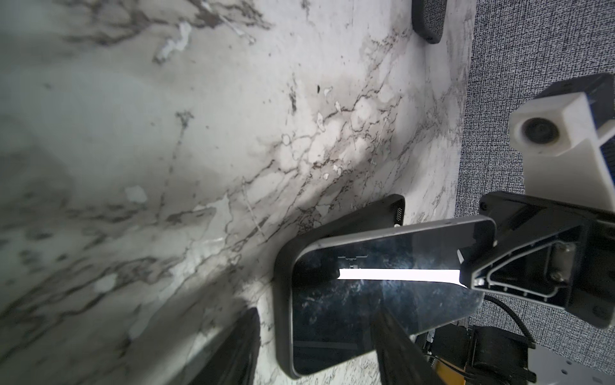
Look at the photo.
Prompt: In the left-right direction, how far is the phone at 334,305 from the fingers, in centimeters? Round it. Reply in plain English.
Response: The lateral move that lines the hand up with the phone at 334,305 is 1 cm right.

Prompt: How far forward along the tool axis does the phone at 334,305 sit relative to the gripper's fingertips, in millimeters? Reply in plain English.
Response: The gripper's remaining advance to be level with the phone at 334,305 is 14 mm.

